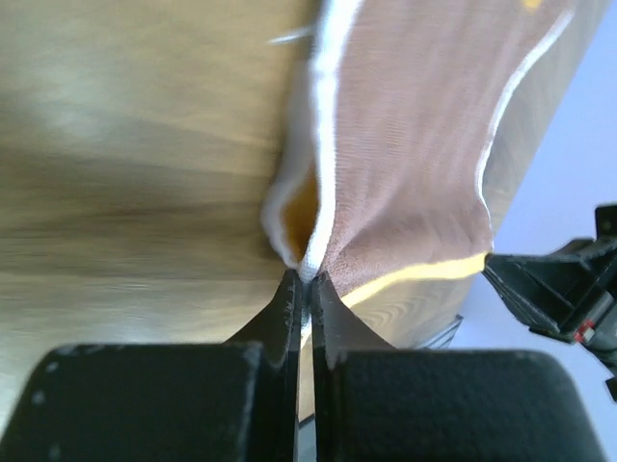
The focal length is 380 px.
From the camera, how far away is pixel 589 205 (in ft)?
2.08

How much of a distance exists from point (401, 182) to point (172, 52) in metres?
0.15

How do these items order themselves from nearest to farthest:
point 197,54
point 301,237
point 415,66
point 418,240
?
point 197,54 → point 301,237 → point 415,66 → point 418,240

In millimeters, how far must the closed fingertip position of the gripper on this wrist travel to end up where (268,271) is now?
21

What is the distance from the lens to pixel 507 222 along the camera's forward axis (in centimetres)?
69.4

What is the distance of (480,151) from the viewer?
0.977ft

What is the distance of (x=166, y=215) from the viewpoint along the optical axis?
0.364 feet

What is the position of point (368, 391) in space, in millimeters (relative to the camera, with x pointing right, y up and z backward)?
(5, -14, -32)

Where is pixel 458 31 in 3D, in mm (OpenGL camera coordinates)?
(75, 100, -192)

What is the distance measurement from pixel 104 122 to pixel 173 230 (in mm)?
38

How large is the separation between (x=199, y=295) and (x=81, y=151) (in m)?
0.07

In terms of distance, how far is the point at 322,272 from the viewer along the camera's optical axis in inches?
5.62

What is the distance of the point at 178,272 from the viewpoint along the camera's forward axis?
0.406ft

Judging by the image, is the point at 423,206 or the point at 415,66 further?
the point at 423,206

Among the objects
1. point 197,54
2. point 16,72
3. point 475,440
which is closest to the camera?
point 475,440

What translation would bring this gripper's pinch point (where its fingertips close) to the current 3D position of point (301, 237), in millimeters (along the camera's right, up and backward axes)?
(-2, 14, -4)

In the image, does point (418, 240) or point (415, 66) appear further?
point (418, 240)

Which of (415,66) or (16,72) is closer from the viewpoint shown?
(16,72)

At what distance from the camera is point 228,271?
5.61 inches

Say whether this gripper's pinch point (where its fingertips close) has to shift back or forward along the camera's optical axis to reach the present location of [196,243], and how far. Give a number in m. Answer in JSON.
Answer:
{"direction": "back", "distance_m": 0.025}

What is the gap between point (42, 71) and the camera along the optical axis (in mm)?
75

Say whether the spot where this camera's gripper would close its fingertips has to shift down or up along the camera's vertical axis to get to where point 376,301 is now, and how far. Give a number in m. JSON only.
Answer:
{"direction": "down", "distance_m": 0.040}

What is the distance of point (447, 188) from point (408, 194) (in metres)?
0.06

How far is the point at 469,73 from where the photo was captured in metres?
0.22

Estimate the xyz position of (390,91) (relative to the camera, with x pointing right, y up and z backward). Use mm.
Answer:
(36, 62, -171)

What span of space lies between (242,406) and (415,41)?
17.6 cm

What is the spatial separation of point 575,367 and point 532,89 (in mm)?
498
